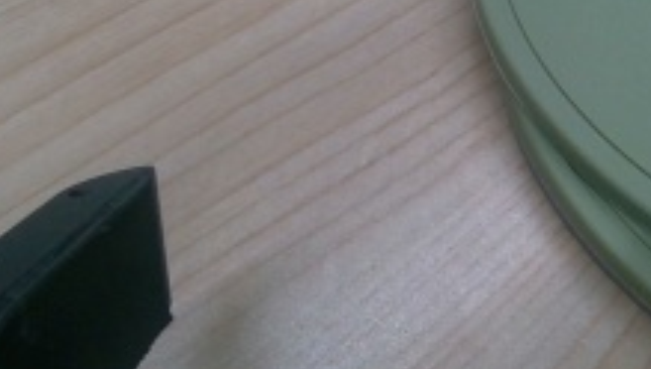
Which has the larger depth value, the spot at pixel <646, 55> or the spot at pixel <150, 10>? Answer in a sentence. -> Measured from the camera, the farther of the spot at pixel <646, 55> and the spot at pixel <150, 10> is the spot at pixel <150, 10>.
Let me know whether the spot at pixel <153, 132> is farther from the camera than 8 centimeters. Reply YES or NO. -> YES
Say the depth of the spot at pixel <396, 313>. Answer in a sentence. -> Along the camera's viewing axis, the spot at pixel <396, 313> is 11.3 centimeters out.
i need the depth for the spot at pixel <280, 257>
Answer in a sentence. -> From the viewpoint of this photo, the spot at pixel <280, 257> is 12.0 centimeters away.
